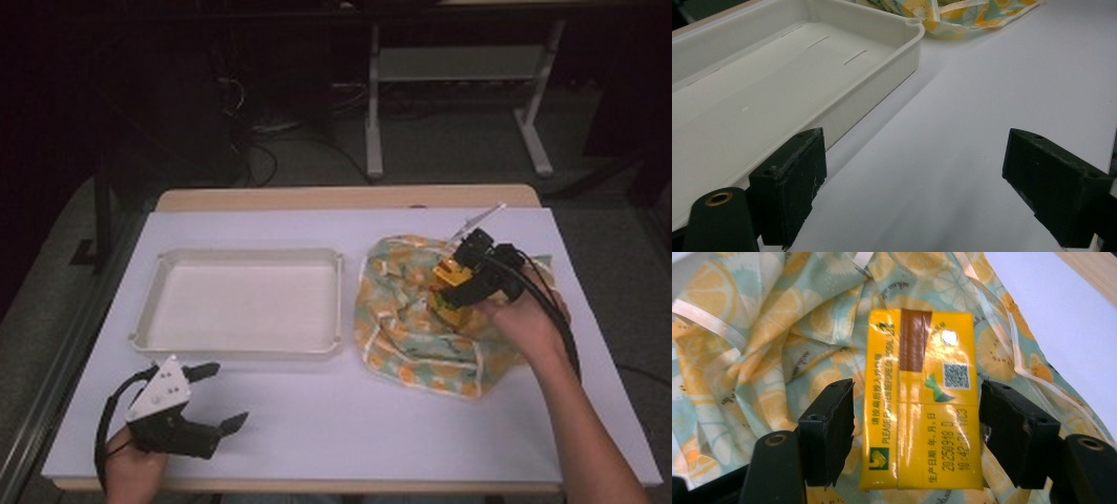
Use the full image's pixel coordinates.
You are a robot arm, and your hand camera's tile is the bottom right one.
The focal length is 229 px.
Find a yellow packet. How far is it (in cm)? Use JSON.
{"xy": [919, 357], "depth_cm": 11.0}
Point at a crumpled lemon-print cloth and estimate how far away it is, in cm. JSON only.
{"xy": [771, 330], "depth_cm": 13.8}
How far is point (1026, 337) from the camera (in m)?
0.175
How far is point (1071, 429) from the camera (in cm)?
16.3
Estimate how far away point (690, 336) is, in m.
0.121
